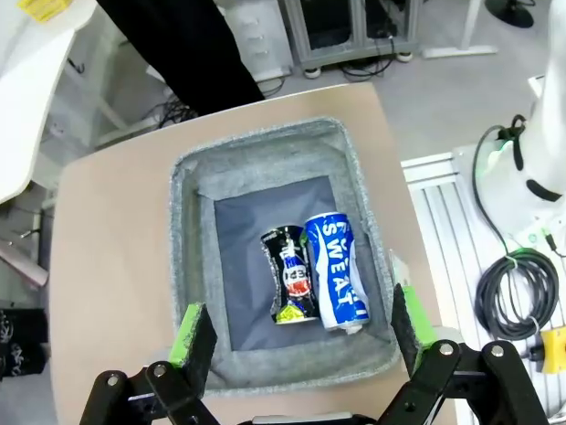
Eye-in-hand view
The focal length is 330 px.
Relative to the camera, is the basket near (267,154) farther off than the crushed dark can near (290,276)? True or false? True.
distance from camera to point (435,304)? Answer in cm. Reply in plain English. The depth at point (435,304) is 35.2 cm.
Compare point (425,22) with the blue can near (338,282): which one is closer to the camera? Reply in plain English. Of the two, point (425,22) and the blue can near (338,282), the one nearest the camera is the blue can near (338,282).
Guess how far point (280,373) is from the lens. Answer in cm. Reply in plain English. Point (280,373) lies at roughly 34.7 cm from the camera.
